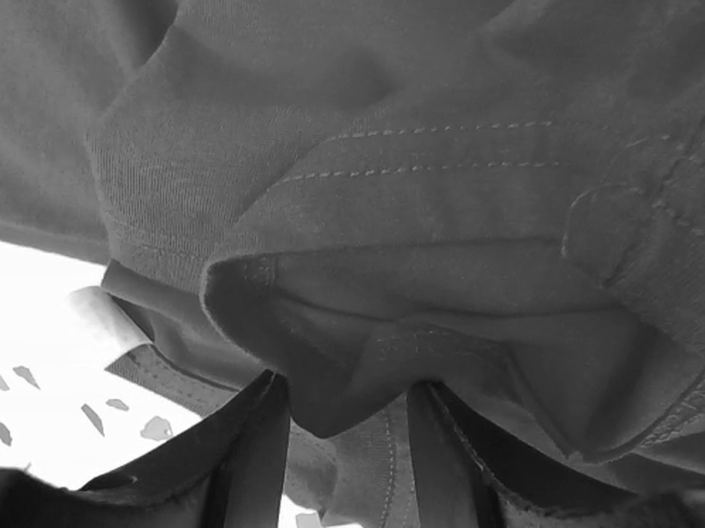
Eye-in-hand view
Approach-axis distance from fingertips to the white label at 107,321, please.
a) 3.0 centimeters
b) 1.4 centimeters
b
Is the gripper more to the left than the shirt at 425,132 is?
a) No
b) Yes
b
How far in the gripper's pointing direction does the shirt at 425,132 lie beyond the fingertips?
0.5 centimeters
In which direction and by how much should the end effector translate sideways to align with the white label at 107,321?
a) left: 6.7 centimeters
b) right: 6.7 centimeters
a
